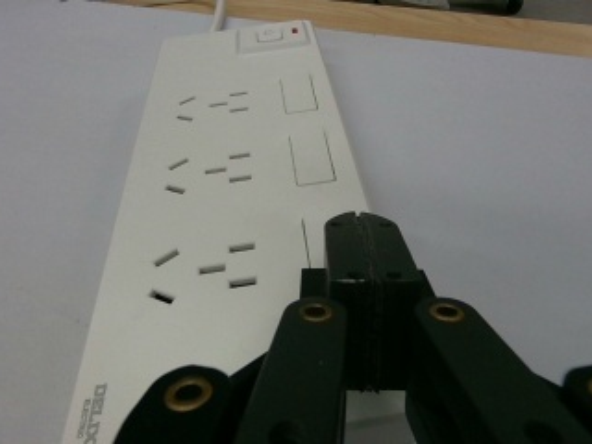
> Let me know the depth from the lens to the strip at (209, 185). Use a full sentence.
The depth of the strip at (209, 185) is 14.5 centimeters.
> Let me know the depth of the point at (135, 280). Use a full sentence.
The depth of the point at (135, 280) is 12.2 centimeters.
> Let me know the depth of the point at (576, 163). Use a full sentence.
The depth of the point at (576, 163) is 16.4 centimeters.
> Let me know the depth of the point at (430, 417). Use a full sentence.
The depth of the point at (430, 417) is 6.7 centimeters.
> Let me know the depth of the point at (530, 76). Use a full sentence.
The depth of the point at (530, 76) is 21.0 centimeters.
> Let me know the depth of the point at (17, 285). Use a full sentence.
The depth of the point at (17, 285) is 15.6 centimeters.
